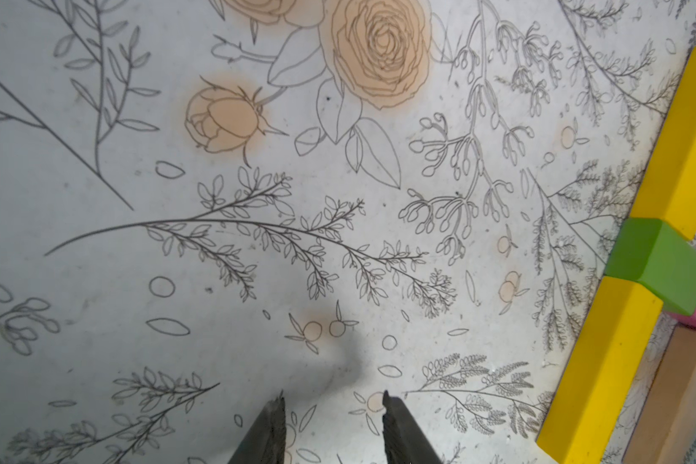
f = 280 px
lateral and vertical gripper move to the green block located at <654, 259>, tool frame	15.7 centimeters to the right, 2.2 centimeters up
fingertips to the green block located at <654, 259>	16.8 centimeters
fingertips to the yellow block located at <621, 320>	14.7 centimeters
